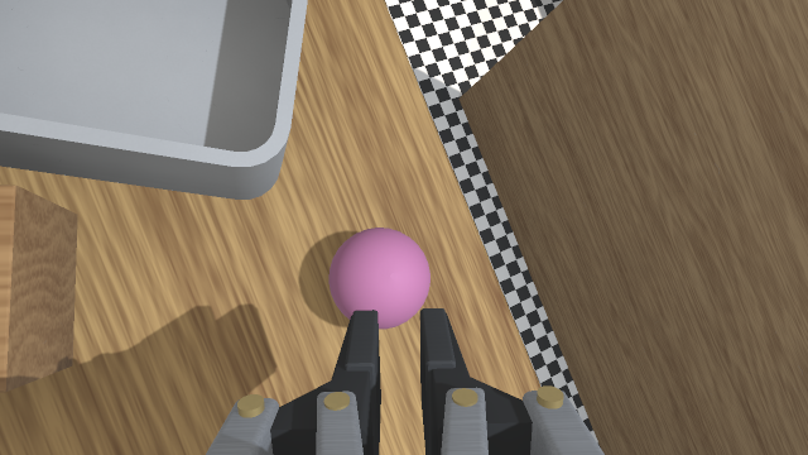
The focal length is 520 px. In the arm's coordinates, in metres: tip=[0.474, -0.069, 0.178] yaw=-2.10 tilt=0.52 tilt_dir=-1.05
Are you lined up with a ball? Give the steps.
Ball: at (380, 276)
Where the gripper would land: (340, 331)
Gap right in the image: about 0.008 m
Gap up in the image: about 0.022 m
Image right, in the arm's axes = (cos(yaw), sin(yaw)) = (cos(-2.10), sin(-2.10)) = (-0.505, -0.863)
Image up, in the arm's axes = (-sin(yaw), cos(yaw)) = (0.863, -0.505)
Move = gap right * image right + gap up * image up = 0.008 * (-0.505, -0.863) + 0.022 * (0.863, -0.505) = (0.015, -0.018) m
Goal = tip + move = (0.474, -0.069) + (0.015, -0.018) = (0.489, -0.087) m
Length of the move = sqrt(0.015^2 + (-0.018)^2) = 0.023 m
Lined up (within 0.02 m)? 0.023 >= 0.02, so no
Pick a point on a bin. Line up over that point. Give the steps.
Bin: at (150, 91)
Where the gripper would land: (340, 331)
Gap right in the image: about -0.075 m
Gap up in the image: about 0.097 m
Image right, in the arm's axes = (cos(yaw), sin(yaw)) = (cos(-2.10), sin(-2.10)) = (-0.505, -0.863)
Image up, in the arm's axes = (-sin(yaw), cos(yaw)) = (0.863, -0.505)
Move = gap right * image right + gap up * image up = -0.075 * (-0.505, -0.863) + 0.097 * (0.863, -0.505) = (0.122, 0.016) m
Goal = tip + move = (0.474, -0.069) + (0.122, 0.016) = (0.596, -0.053) m
Length of the move = sqrt(0.122^2 + 0.016^2) = 0.123 m
Lined up to begin with (within 0.02 m)? 0.123 >= 0.02, so no
